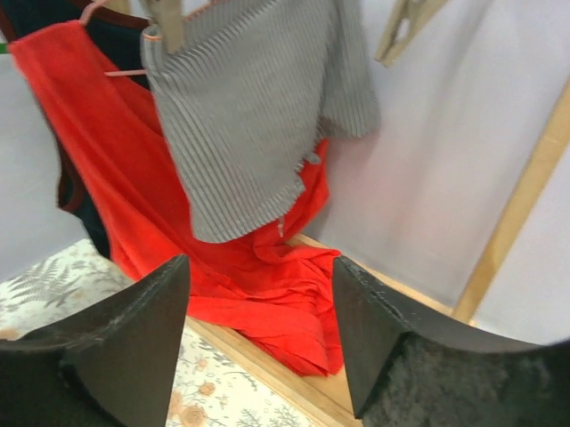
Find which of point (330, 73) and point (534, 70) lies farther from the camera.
point (330, 73)
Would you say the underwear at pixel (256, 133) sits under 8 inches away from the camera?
No.
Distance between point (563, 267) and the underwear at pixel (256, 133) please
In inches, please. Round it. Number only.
16
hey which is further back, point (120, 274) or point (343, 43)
point (120, 274)
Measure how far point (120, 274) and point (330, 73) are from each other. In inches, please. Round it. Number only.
19
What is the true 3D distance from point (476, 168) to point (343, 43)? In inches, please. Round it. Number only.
9
